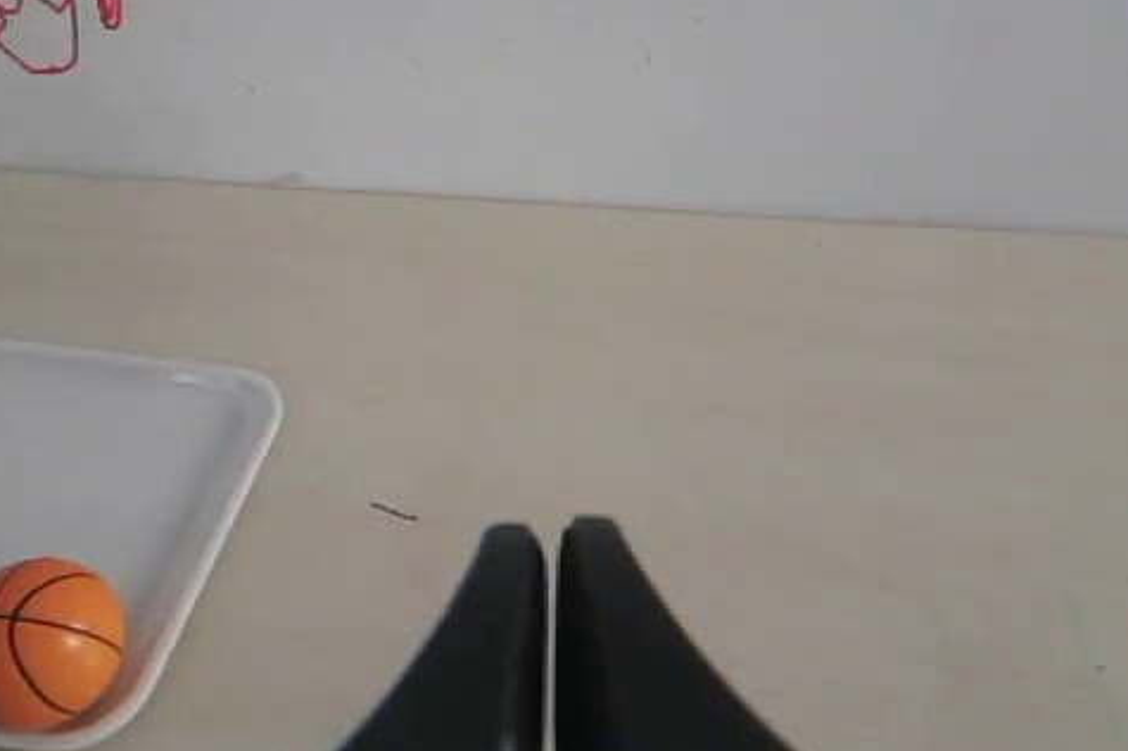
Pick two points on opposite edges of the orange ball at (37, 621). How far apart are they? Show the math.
Physical size ~ 6.0 cm
Endpoints: (37, 557), (37, 733)
Size in pixels = 733 - 557 = 176 px
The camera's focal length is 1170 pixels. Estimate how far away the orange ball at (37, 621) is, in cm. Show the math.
Distance = focal length * physical size / size in pixels = 1170 * 6.0 / 176 = 39.9 cm
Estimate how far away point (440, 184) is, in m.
0.69
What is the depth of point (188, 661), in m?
0.46
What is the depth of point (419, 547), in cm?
50.0
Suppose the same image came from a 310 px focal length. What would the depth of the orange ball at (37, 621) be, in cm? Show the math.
Distance = focal length * physical size / size in pixels = 310 * 6.0 / 176 = 10.6 cm
